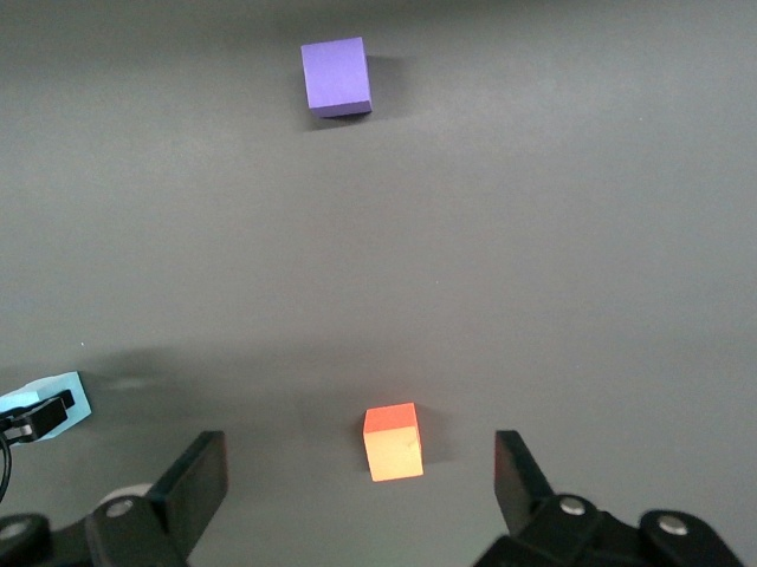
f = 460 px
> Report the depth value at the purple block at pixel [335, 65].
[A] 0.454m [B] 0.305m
A
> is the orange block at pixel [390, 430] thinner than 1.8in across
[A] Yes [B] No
B
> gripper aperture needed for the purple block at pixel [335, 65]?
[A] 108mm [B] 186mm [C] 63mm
C
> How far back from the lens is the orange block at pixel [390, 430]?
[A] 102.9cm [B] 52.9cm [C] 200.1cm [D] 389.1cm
B
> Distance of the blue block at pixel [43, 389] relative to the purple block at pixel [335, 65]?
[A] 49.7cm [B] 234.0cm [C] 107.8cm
A
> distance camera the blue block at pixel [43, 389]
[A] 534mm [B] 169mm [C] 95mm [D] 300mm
A
